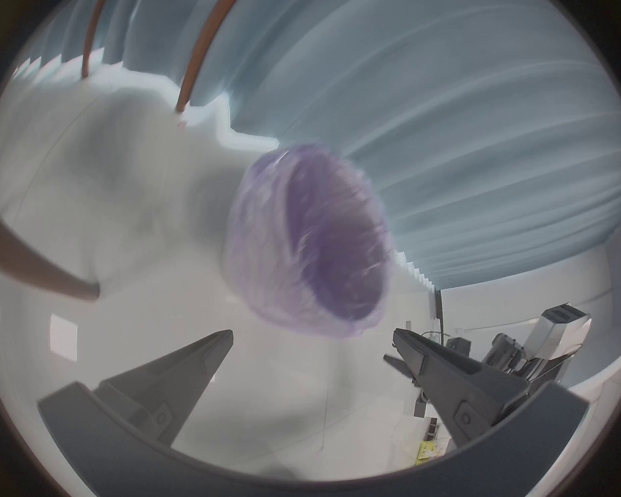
> Which lies at the greater depth: the spot at pixel 410,142 or the spot at pixel 467,258?
A: the spot at pixel 467,258
B: the spot at pixel 410,142
A
> For this image, is the spot at pixel 224,185 less than 20 centimeters away from the camera?
A: Yes
B: No
B
> Compared to the spot at pixel 219,321, how much farther from the lens is the spot at pixel 376,341?
A: 36.5 centimeters
B: 20.6 centimeters
A
> How far off is the spot at pixel 359,188 from whoever took this picture?
A: 26.3 centimeters
B: 50.4 centimeters
A
> Please report the distance between the lens and the spot at pixel 247,336.
A: 54.8 centimeters
B: 96.7 centimeters
C: 31.0 centimeters
C
> Any idea how far the spot at pixel 247,336 is from the spot at pixel 359,188?
A: 18.1 centimeters
B: 34.6 centimeters
B
